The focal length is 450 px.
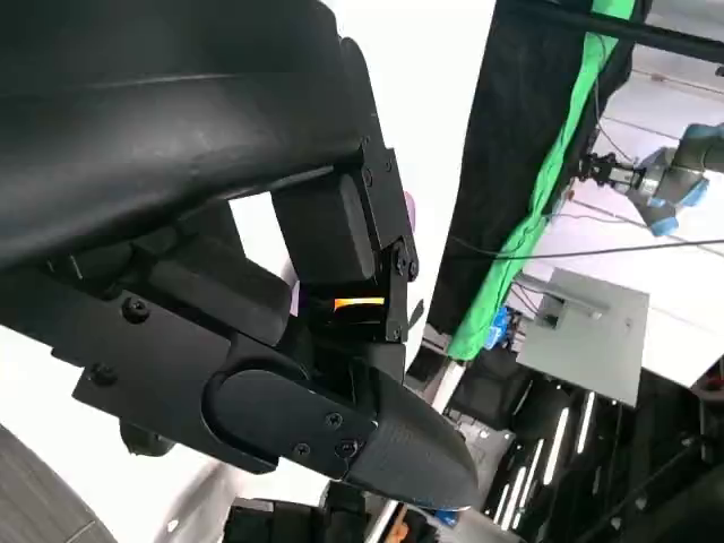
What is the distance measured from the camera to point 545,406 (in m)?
2.05

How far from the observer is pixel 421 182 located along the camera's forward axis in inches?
17.85

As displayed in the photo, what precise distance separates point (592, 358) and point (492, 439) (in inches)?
114.66

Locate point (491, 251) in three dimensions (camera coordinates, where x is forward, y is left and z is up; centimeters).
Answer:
(91.4, -25.2, 4.4)

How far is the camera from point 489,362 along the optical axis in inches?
78.29

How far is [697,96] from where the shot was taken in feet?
5.21

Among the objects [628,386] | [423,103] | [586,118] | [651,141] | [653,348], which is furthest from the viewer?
[653,348]

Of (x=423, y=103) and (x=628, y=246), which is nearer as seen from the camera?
(x=423, y=103)

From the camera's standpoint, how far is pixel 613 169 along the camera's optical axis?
113.9cm

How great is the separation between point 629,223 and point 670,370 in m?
0.86

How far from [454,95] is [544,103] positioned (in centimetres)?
35.0

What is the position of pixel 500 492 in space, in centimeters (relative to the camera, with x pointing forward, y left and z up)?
(382.6, -114.5, -190.7)

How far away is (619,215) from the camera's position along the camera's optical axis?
1938 mm

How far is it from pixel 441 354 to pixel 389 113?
3.087ft

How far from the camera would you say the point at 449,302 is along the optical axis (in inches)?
40.84

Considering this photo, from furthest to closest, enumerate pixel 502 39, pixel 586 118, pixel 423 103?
pixel 586 118
pixel 502 39
pixel 423 103

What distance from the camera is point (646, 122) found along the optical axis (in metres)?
1.73

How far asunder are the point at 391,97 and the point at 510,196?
0.58m

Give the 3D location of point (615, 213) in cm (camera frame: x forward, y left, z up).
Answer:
(193.6, -108.3, 26.4)

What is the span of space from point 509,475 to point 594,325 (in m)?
2.87

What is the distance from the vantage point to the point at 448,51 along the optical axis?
0.37 m

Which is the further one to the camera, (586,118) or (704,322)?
(704,322)
